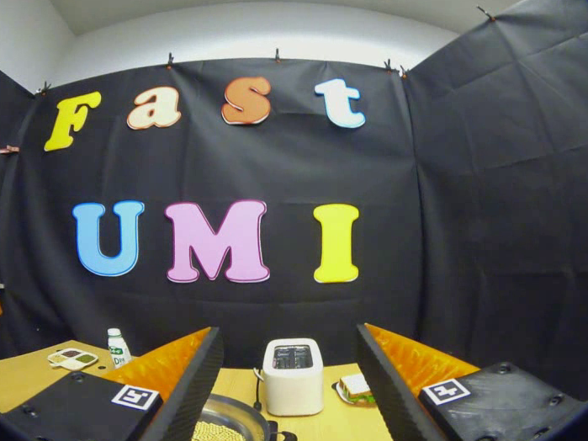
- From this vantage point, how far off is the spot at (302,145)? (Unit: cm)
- Along the camera's viewing axis, the spot at (302,145) is 98.8 cm out.
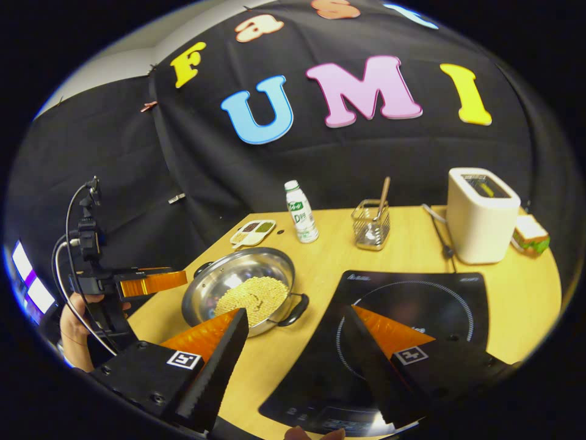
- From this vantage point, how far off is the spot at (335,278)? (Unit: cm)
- Along the camera's viewing axis, the spot at (335,278) is 41.7 cm out.
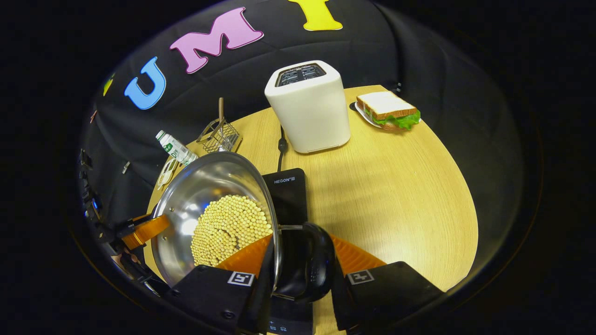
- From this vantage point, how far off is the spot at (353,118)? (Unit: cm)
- Along the camera's viewing axis, the spot at (353,118) is 33.6 cm out.
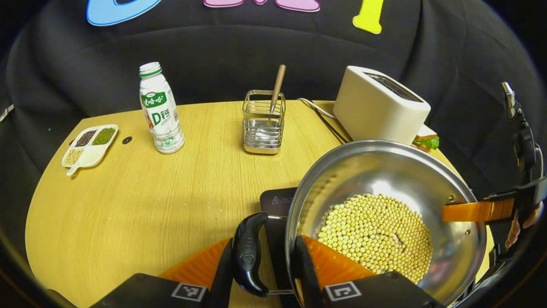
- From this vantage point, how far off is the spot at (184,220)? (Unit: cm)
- Along the camera's viewing axis, the spot at (184,220) is 25.0 cm out.
